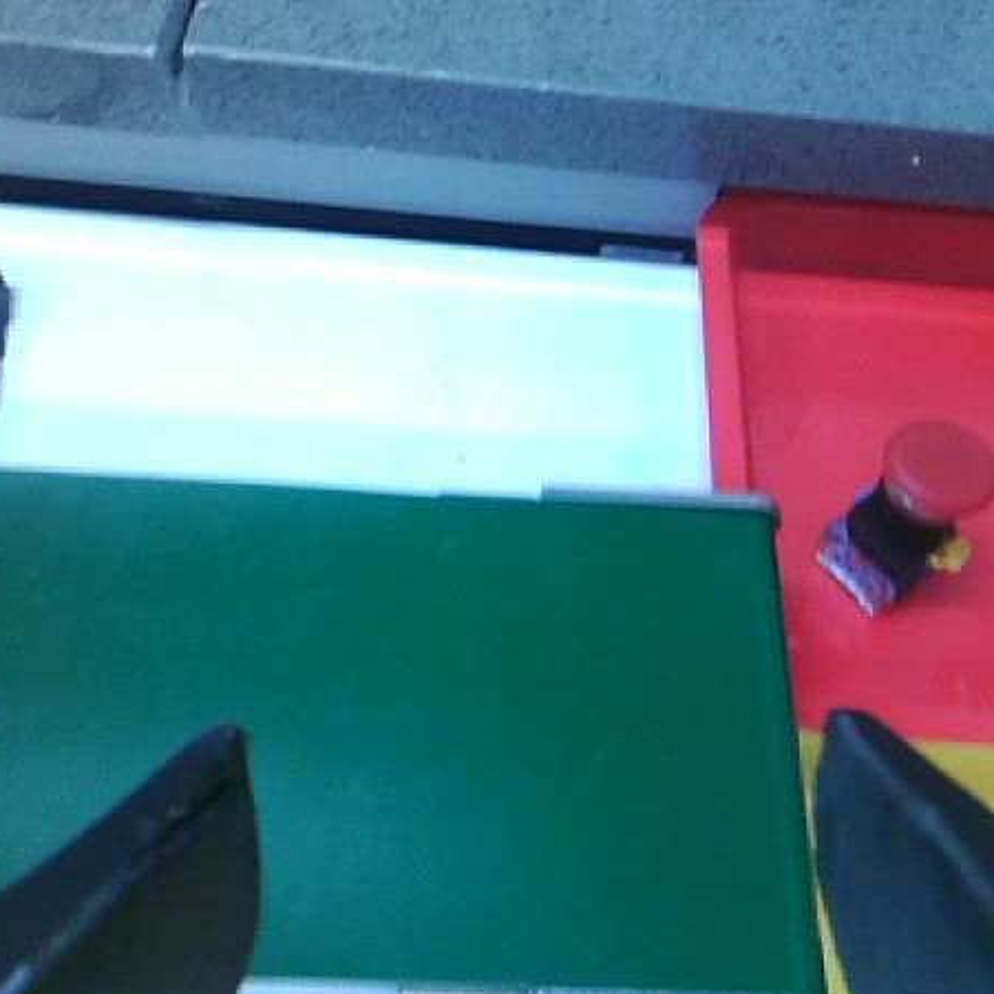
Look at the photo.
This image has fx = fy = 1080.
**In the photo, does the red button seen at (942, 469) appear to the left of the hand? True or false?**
False

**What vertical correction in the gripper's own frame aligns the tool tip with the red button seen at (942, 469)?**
Down: 1.7 inches

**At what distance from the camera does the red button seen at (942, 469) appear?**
Roughly 14.1 inches

